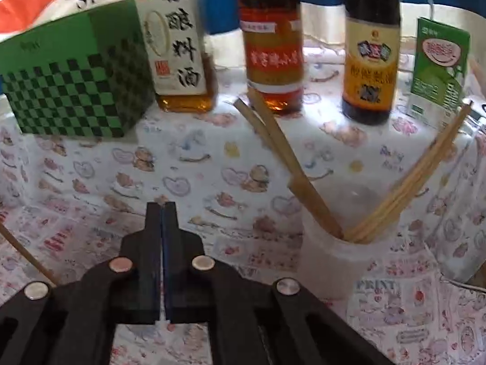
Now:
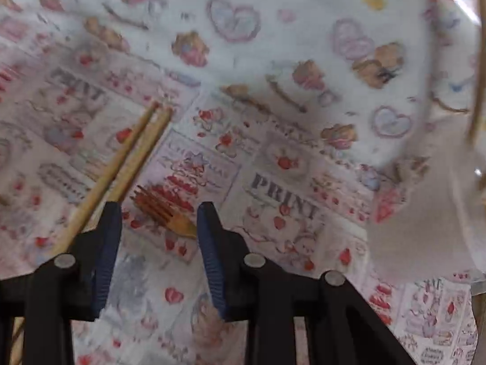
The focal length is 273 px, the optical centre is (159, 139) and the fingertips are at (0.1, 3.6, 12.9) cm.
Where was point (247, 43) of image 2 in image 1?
[188, 194]
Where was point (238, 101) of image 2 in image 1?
[199, 226]
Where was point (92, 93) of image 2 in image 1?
[116, 239]
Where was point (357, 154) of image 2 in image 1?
[282, 230]
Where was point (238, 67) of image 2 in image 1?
[190, 207]
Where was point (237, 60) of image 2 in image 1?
[188, 204]
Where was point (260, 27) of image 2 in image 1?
[190, 185]
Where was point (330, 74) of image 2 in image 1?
[235, 195]
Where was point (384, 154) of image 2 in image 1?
[299, 223]
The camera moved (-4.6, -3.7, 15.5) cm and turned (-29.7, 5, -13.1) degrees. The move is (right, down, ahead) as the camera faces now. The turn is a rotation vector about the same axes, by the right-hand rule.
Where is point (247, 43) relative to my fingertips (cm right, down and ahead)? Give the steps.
Same point in image 1: (188, 194)
Lens distortion: too large to triangulate
Estimated depth ≈ 15.9 cm
Right of the camera ≈ 5.6 cm
Down from the camera ≈ -6.1 cm
From the fingertips = (right, down, depth) - fingertips = (5.6, -6.1, 15.9) - (0.1, 3.6, 12.9) = (5.5, -9.7, 3.0) cm
Between the fingers? no
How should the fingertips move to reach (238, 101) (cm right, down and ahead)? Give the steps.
Same point in image 1: (199, 226)
Lens distortion: small
With the camera's turn undone = (199, 226) rotated by (29.7, -5, 13.1) degrees = (170, 86)
Disparity in x = 170 - 238 = -68 px
Pixels from centre = 170 - 159 = 11 px
Depth = (focal length · move right - pixels from centre · move ahead) / disparity = (273 · (-4.6) - 11 · 15.5) / (-68) = (-1255.8 - 170.5) / (-68) = -1426.3 / (-68) = 21.0 cm
Right of the camera ≈ 6.4 cm
Down from the camera ≈ -3.0 cm
From the fingertips = (right, down, depth) - fingertips = (6.4, -3.0, 21.0) - (0.1, 3.6, 12.9) = (6.3, -6.6, 8.1) cm
Between the fingers? no
